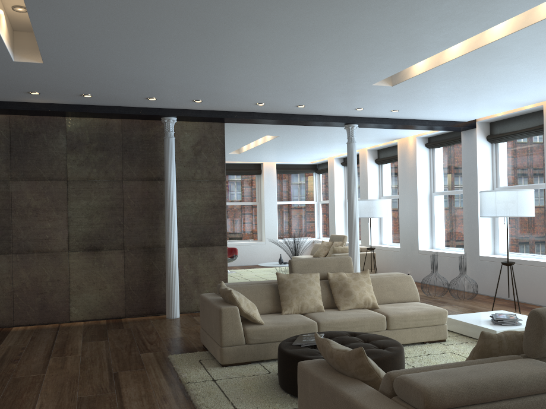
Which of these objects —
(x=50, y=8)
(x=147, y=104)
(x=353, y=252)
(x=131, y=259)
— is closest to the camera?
(x=50, y=8)

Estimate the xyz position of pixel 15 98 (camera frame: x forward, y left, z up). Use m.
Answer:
(6.67, 3.26, 1.34)

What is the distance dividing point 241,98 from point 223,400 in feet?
13.4

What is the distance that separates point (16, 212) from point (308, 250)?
9922mm

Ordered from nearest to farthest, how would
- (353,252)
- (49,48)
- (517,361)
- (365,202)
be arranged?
(517,361), (49,48), (353,252), (365,202)

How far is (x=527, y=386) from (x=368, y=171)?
34.8 feet

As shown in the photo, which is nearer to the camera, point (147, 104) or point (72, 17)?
point (72, 17)

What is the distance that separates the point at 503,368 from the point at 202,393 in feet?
8.29

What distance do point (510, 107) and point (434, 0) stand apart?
187 inches

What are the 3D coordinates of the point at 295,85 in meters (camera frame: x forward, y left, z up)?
(6.32, -0.27, 1.42)

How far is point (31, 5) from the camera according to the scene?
149 inches

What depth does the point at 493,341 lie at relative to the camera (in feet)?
9.11

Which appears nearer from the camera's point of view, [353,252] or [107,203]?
[107,203]

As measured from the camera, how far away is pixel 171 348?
5.79 m

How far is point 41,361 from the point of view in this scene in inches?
212

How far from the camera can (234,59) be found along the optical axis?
17.0 ft

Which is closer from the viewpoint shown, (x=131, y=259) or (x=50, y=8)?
(x=50, y=8)

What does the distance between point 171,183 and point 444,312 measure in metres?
4.08

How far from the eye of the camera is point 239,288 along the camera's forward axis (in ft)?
18.7

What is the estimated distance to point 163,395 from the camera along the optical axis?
168 inches

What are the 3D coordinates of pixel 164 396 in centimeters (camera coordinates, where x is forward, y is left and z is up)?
(424, 88, -156)

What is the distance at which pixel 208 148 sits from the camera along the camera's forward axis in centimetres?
807

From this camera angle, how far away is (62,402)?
416 centimetres
